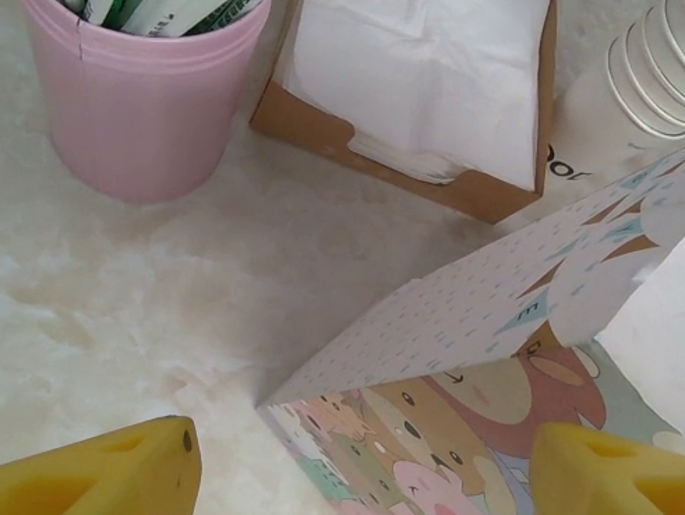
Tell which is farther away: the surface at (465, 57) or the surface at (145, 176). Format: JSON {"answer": "surface at (465, 57)"}
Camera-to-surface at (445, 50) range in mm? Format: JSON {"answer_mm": 404}
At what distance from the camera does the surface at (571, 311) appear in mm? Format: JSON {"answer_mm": 106}
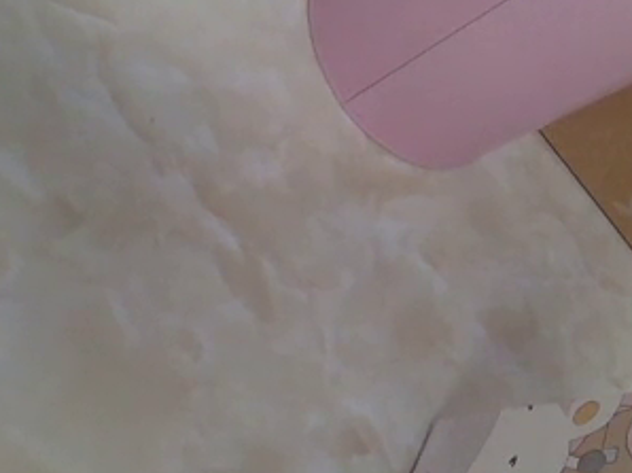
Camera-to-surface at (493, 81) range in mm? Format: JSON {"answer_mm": 279}
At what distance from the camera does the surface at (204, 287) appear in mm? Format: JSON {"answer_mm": 262}
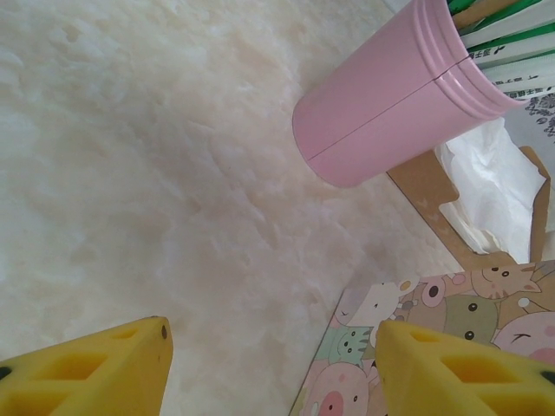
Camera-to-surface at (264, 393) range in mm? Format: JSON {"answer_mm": 237}
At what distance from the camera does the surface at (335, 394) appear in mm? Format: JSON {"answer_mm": 224}
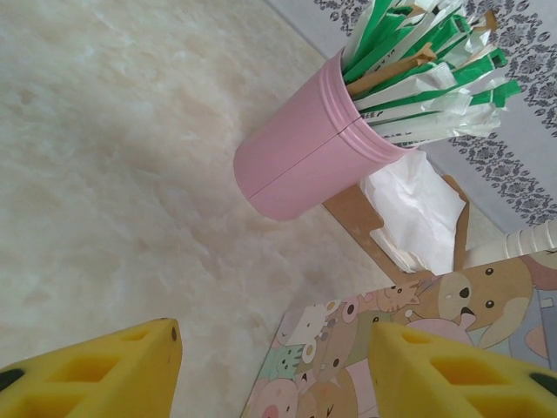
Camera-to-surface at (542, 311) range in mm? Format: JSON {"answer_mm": 155}
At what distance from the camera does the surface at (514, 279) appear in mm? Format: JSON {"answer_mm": 175}
